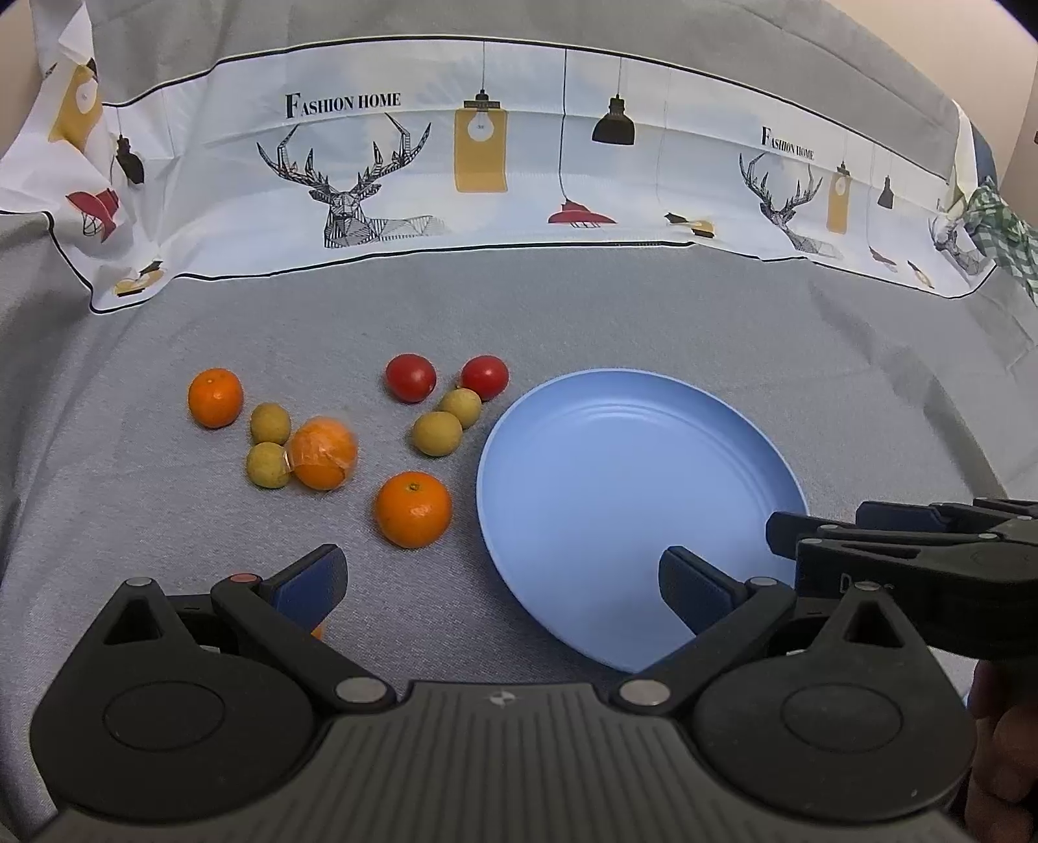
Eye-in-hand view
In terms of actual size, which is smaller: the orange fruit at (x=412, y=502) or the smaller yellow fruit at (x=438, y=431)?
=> smaller yellow fruit
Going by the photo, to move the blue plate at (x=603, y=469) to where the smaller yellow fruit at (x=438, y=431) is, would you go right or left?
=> left
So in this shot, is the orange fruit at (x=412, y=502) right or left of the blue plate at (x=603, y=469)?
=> left
